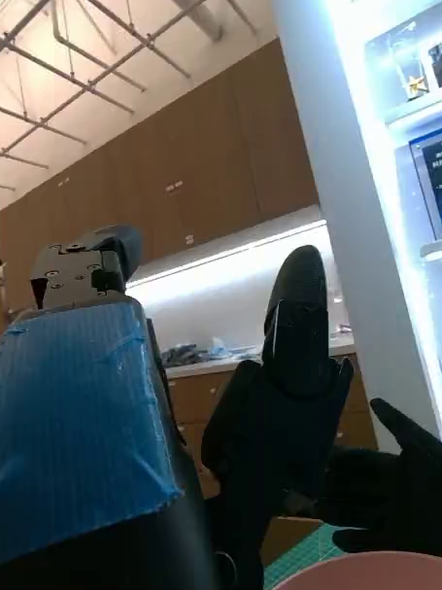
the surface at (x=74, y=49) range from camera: 2.71 metres
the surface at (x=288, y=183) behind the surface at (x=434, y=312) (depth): 0.70 metres
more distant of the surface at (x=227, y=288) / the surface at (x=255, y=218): the surface at (x=227, y=288)
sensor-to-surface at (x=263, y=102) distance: 1.76 metres
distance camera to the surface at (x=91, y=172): 2.43 metres
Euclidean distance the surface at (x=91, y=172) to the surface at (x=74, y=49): 1.05 metres
